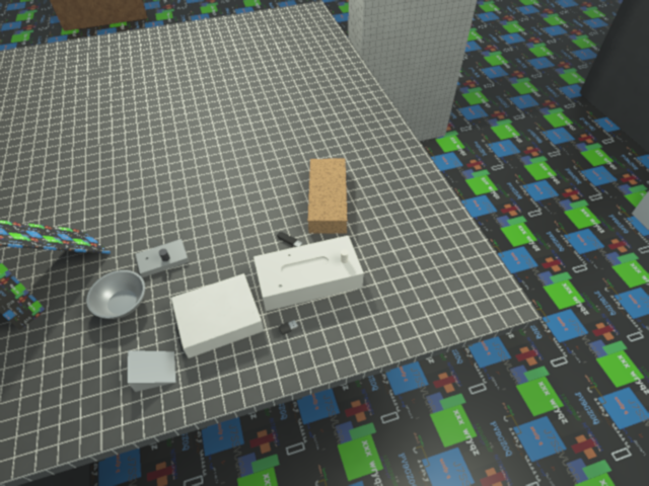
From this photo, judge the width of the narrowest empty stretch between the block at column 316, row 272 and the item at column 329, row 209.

4 cm

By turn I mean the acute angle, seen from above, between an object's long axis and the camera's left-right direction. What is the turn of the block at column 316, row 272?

15°

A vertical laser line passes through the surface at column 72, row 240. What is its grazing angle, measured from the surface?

40°

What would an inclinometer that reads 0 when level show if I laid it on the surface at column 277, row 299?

89°

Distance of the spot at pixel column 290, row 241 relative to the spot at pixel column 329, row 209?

10 cm

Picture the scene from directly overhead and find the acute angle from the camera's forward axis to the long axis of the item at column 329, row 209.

1°

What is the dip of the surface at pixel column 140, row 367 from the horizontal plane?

30°

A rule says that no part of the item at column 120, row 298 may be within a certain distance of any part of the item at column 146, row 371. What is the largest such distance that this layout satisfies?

7 cm

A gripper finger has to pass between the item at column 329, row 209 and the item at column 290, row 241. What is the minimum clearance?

3 cm

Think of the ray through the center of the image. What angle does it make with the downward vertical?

39°

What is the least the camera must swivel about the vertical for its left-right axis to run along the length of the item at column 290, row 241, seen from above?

33°

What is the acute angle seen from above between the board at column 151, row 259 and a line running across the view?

24°

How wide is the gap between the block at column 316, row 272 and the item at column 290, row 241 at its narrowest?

3 cm

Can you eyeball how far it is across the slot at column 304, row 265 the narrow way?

2 cm

